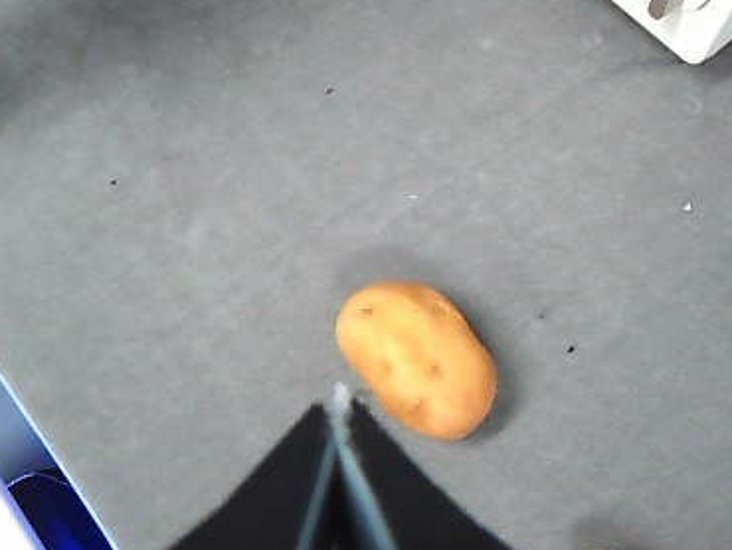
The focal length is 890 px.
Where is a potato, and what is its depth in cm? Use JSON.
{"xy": [406, 339], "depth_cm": 44.0}
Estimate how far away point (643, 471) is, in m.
0.468
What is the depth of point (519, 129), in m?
0.545
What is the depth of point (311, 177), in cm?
53.3
